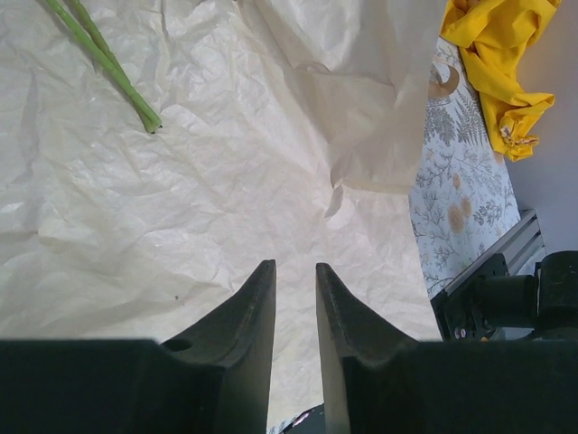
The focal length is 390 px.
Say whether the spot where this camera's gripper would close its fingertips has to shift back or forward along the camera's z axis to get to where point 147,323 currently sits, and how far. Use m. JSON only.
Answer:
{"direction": "forward", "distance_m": 0.069}

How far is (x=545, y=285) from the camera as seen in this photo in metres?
0.40

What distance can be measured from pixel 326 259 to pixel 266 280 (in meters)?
0.21

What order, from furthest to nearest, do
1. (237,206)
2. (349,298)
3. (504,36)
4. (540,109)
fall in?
(540,109), (504,36), (237,206), (349,298)

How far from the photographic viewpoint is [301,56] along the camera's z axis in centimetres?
28.6

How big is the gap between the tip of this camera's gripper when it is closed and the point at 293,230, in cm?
16.0

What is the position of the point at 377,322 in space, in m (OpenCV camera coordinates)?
(0.021, 0.024, 0.088)

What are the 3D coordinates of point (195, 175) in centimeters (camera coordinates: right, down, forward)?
(-6.2, -2.7, 26.2)

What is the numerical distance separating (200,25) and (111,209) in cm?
13.8

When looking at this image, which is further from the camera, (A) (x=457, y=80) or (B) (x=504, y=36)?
(B) (x=504, y=36)

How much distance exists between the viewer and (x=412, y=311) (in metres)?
0.35

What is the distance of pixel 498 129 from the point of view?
1.977 ft

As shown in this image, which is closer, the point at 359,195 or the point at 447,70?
the point at 359,195

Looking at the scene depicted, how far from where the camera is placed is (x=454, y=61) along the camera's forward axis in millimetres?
567

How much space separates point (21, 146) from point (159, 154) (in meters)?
0.07

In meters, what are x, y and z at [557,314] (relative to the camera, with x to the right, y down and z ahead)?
(0.276, 0.100, 0.384)

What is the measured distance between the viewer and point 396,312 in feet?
1.13

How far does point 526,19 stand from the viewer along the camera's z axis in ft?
1.72

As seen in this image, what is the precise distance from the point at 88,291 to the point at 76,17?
15.8 cm

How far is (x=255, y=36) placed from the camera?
0.28 metres

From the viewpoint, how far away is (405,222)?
35.5cm

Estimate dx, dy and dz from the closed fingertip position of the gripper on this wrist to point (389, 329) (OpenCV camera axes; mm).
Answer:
(18, 4, -66)

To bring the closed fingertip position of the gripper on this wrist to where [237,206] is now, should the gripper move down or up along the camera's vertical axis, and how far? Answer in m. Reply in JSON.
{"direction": "up", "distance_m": 0.028}

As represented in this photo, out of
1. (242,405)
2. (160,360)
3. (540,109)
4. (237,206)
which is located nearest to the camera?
(160,360)

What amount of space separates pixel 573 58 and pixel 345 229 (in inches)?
21.61

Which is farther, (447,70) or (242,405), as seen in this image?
(447,70)

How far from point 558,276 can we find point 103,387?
47.0 cm
